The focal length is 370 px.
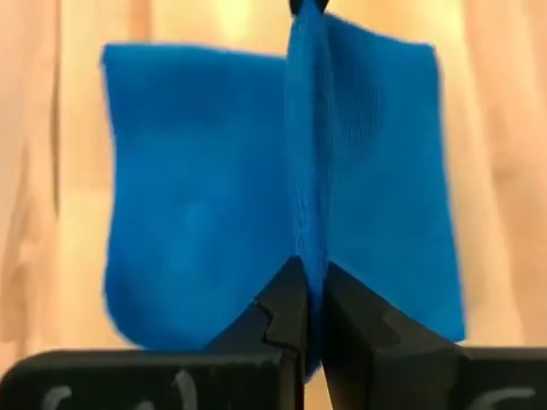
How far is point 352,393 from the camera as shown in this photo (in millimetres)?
67

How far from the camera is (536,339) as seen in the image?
18.9 centimetres

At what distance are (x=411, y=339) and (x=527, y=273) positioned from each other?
0.579 ft

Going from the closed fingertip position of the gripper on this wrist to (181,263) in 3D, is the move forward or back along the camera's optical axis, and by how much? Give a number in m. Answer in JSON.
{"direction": "forward", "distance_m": 0.056}

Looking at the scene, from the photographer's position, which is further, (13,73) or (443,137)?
(443,137)

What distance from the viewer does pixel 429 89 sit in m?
0.20

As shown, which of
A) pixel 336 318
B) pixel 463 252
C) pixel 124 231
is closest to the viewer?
pixel 336 318

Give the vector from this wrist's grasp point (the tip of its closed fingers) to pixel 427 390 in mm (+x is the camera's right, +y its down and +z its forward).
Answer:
(7, 0, -69)

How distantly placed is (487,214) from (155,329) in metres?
0.18

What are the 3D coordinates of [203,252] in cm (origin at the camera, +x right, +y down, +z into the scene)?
(-3.2, 2.1, 16.7)

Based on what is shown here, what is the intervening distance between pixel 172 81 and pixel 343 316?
0.474 feet

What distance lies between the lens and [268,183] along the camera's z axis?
176mm

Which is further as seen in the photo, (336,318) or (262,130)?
(262,130)

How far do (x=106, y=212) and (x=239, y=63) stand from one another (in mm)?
95

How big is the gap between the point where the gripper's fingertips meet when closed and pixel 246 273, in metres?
0.06

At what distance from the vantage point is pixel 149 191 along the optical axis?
168 millimetres

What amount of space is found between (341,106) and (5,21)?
6.57 inches

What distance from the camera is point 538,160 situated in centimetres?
20.8

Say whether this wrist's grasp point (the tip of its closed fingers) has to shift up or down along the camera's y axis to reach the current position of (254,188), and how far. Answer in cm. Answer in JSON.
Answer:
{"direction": "up", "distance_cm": 2.8}

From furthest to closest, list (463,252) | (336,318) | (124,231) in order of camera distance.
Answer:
(463,252) → (124,231) → (336,318)

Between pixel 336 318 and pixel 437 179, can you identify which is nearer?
pixel 336 318

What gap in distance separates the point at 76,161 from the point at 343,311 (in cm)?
14.9

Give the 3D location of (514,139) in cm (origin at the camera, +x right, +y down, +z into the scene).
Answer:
(13.7, -3.7, 20.8)

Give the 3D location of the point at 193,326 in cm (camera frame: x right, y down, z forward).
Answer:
(-3.5, 5.3, 16.1)

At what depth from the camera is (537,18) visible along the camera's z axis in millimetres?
226

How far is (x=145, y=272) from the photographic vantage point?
0.16 meters

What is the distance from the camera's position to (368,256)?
17.9 cm
